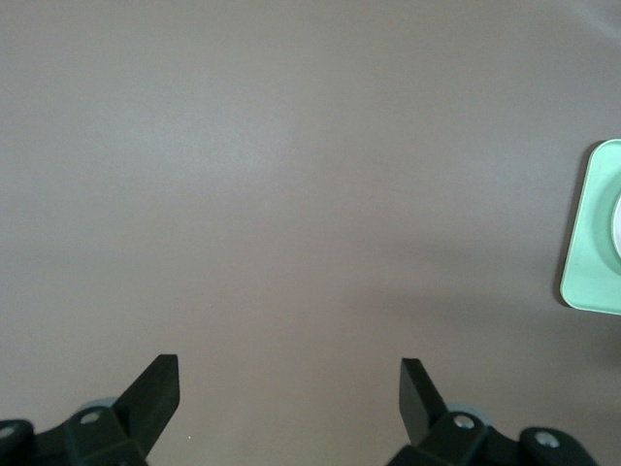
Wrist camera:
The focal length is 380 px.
From where the picture was taken, the spot at [138, 173] is about 605 mm away.
The spot at [199, 97] sits 587 mm from the camera.
distance from the spot at [461, 323] to the spot at [49, 176] is roughly 717 mm
